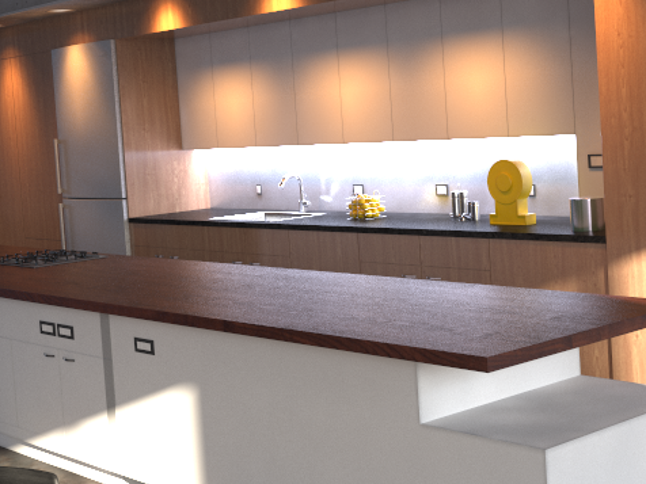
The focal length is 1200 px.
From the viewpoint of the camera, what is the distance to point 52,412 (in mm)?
6178

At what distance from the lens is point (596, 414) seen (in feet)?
13.6

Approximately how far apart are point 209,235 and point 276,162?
93 centimetres

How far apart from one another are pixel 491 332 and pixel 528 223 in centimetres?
281

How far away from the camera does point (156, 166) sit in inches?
375

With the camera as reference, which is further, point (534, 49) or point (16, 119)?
point (16, 119)

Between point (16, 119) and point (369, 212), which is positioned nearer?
point (369, 212)

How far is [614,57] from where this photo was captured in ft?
19.2

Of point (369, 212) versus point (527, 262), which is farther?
point (369, 212)

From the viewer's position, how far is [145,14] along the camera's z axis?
29.2 feet

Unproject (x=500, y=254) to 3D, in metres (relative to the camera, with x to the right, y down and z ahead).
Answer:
(0.97, 0.06, 6.57)

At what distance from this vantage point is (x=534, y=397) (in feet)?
14.5

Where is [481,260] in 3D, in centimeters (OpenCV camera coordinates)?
(88, 10, 668)

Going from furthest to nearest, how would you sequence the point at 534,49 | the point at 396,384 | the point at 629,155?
the point at 534,49 → the point at 629,155 → the point at 396,384

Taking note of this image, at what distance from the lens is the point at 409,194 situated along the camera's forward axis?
8.14 meters

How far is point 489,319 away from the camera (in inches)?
172

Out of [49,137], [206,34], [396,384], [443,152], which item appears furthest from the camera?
[49,137]

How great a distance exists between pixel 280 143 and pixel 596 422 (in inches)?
198

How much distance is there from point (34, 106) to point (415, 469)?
7.03 metres

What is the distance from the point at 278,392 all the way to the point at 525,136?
2932 millimetres

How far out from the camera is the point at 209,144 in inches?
370

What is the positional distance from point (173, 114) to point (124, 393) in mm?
4362

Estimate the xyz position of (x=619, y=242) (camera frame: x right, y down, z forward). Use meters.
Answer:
(1.47, 0.00, 5.96)
